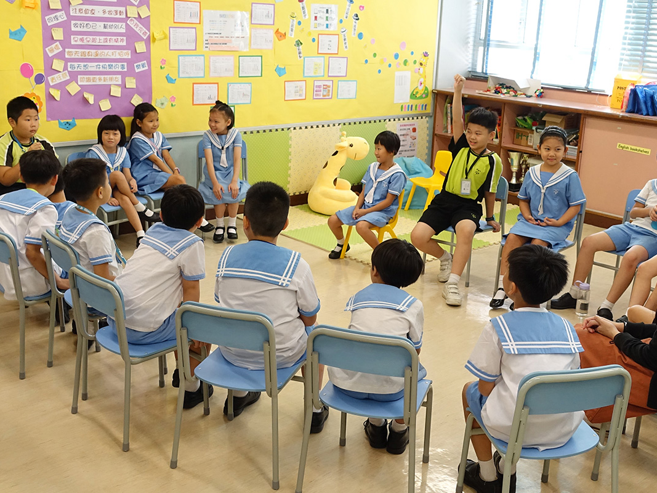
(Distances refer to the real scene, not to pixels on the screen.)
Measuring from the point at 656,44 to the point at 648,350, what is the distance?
4225mm

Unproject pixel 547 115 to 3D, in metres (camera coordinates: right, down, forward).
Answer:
(1.91, -1.14, 6.04)

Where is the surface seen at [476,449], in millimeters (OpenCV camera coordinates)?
(484, 664, 2271)

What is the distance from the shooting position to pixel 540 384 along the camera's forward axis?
1826 mm

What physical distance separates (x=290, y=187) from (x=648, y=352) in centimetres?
402

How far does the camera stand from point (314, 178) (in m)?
6.10

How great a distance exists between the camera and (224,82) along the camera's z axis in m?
5.24

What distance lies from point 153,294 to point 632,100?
435cm

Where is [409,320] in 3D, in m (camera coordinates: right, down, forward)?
(0.26, 0.24, 2.25)

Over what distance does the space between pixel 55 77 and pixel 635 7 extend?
14.8 feet

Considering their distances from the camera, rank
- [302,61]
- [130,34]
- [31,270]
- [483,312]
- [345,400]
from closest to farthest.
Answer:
[345,400], [31,270], [483,312], [130,34], [302,61]

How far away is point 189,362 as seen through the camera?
2.56 m

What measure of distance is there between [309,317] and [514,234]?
193cm

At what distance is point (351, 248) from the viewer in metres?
4.97

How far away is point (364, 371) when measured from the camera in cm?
206

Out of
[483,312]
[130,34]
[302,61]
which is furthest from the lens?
[302,61]

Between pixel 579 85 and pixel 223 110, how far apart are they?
320 centimetres

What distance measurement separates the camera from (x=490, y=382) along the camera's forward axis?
82.8 inches

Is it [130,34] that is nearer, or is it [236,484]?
[236,484]

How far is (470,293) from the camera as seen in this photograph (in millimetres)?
4251

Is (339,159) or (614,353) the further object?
(339,159)

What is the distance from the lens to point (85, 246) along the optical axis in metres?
2.89

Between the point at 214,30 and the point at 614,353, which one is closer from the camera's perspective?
the point at 614,353
